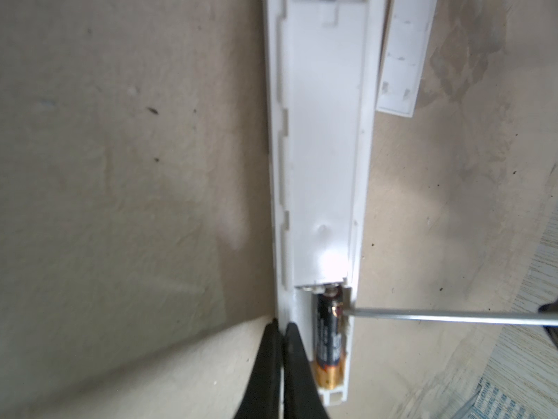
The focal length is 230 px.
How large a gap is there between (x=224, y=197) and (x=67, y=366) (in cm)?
6.5

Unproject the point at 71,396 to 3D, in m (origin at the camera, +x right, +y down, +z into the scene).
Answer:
(-0.064, 0.054, 0.074)

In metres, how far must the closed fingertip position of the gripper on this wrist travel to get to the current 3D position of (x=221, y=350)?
0.025

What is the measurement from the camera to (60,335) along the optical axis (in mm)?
67

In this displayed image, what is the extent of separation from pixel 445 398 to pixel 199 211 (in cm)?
46.5

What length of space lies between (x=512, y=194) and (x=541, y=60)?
4.97 inches

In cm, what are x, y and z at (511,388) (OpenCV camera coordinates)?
(47.2, 33.7, 48.2)

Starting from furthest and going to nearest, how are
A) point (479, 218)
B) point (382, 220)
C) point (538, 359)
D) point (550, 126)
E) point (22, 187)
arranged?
1. point (538, 359)
2. point (550, 126)
3. point (479, 218)
4. point (382, 220)
5. point (22, 187)

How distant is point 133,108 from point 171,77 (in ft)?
0.042

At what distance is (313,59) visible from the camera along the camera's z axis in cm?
6.0

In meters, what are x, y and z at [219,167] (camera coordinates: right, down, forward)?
(-0.020, -0.013, 0.078)

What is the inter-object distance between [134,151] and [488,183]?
0.905 feet

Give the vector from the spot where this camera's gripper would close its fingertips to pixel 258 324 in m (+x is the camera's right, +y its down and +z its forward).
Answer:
(-0.009, 0.000, 0.011)

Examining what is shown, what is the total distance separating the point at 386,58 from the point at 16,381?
16.4 cm

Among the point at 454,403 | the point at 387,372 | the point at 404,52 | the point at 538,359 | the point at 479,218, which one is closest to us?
the point at 404,52

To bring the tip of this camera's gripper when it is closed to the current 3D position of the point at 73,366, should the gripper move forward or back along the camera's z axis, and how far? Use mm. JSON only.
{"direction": "back", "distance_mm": 24}

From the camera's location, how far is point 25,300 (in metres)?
0.061

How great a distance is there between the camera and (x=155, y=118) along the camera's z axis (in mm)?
64

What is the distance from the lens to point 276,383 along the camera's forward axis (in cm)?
7.2

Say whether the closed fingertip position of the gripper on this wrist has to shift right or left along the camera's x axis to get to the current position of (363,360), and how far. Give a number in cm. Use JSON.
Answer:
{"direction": "right", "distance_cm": 6.2}

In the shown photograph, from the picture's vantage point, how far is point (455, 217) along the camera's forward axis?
19.3 cm

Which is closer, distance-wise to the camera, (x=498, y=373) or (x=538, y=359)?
(x=538, y=359)

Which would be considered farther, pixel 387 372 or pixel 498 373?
pixel 498 373

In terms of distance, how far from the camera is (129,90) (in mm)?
60

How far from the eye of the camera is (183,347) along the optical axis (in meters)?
0.090

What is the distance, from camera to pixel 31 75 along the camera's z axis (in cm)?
5.0

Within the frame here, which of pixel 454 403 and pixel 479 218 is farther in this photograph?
pixel 454 403
